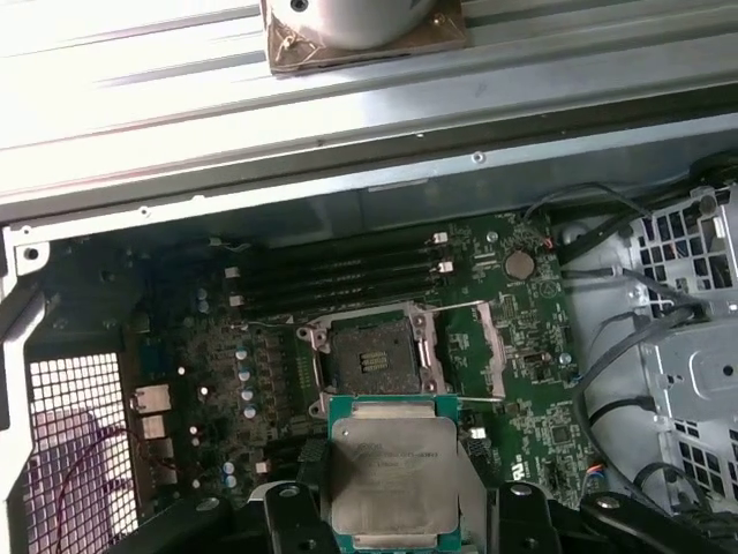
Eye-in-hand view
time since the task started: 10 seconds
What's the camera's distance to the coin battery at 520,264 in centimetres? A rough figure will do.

32 cm.

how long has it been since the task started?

10 seconds

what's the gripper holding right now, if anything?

it's holding a cpu with a silver metal lid and green edges.

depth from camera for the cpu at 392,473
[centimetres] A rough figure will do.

16 cm.

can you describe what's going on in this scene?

a black gripper is working over an open metal computer case with a green circuit board inside. the processor socket is open and empty, with its metal frame swung aside. there are cables and perforated metal panels on the right, and a metal mesh grille on the left.

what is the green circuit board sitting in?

it's inside an open metal computer case.

